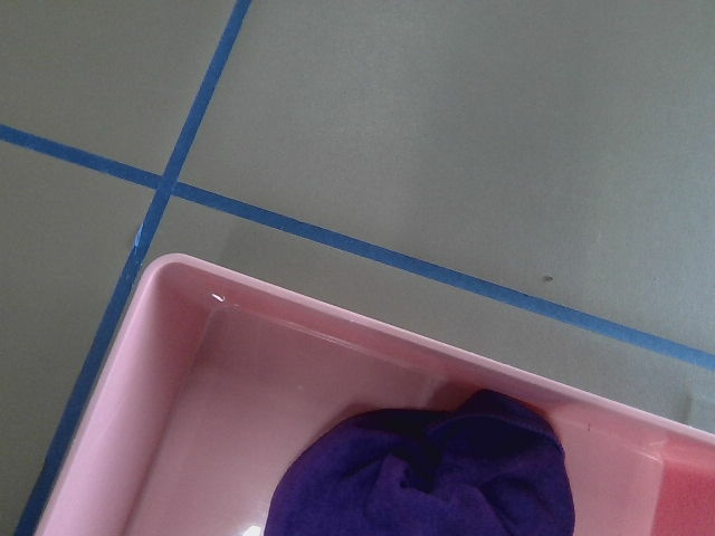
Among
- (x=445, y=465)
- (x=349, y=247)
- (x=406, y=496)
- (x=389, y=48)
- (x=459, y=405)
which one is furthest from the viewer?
(x=389, y=48)

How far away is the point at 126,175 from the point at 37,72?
98mm

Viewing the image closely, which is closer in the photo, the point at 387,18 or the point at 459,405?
the point at 459,405

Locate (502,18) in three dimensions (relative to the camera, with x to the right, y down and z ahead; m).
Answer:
(0.106, -0.184, 0.382)

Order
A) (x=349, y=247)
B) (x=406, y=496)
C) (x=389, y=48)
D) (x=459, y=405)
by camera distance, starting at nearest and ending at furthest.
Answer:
(x=406, y=496) → (x=459, y=405) → (x=349, y=247) → (x=389, y=48)

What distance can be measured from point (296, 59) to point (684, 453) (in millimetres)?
353

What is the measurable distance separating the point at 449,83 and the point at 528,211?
0.108 m

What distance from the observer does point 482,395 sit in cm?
30.9

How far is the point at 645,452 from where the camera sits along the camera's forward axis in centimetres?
32.8

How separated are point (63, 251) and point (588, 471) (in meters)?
0.362

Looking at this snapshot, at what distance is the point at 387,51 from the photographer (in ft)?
1.217

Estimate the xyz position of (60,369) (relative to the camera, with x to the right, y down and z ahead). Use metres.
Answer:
(-0.184, 0.064, 0.318)

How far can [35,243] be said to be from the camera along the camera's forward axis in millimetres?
331

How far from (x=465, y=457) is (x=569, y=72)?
28.1 cm

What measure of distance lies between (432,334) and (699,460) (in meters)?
0.169

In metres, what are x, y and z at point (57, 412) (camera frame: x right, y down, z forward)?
(-0.184, 0.089, 0.314)

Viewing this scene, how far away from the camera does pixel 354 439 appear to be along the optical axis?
11.91 inches

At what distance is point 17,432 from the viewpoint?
31.0cm

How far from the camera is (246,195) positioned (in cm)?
34.5

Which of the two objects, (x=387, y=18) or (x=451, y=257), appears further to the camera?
(x=387, y=18)

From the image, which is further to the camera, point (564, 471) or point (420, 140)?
point (420, 140)

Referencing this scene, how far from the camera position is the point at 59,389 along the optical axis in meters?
0.316

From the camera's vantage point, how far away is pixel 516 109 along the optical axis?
1.212ft
